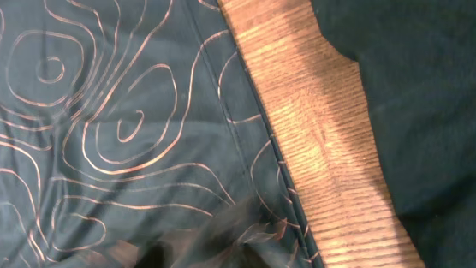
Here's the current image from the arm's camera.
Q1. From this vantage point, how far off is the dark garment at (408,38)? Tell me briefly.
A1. 113 mm from the camera.

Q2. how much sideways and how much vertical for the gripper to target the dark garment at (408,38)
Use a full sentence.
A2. Move the gripper 85 mm to the right and 67 mm up.

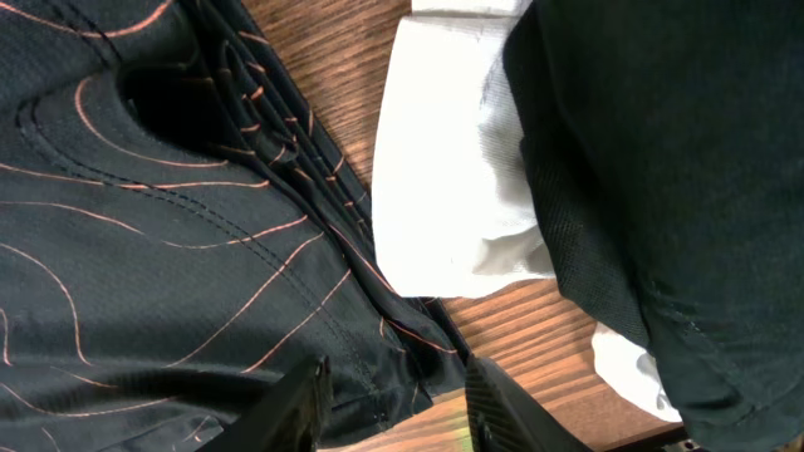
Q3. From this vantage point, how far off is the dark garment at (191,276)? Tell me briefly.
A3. 111 mm from the camera.

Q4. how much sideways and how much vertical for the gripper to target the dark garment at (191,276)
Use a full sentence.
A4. Move the gripper 57 mm to the left and 12 mm up.

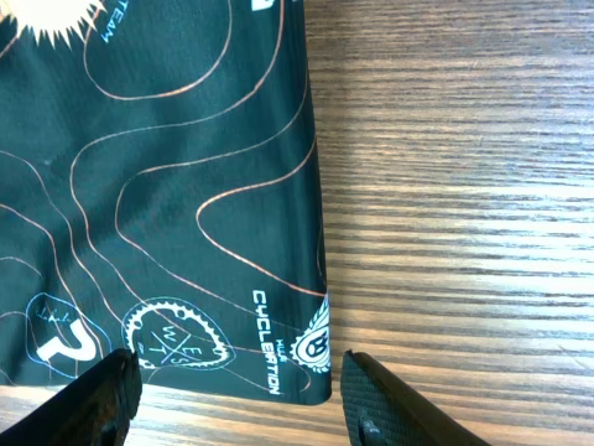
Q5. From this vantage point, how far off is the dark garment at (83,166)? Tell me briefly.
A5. 138 mm from the camera.

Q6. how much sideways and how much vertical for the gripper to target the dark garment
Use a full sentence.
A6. Move the gripper 54 mm to the left and 31 mm up.

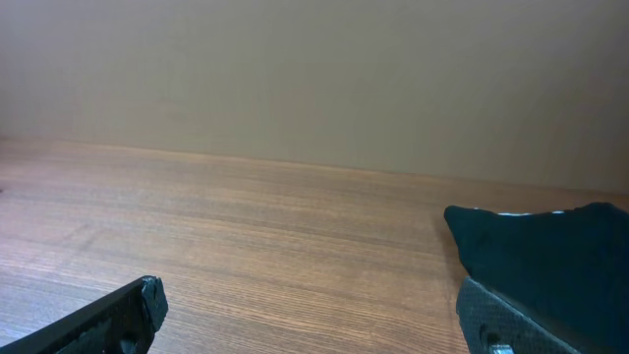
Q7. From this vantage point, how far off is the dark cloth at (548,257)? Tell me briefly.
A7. 377 mm from the camera.

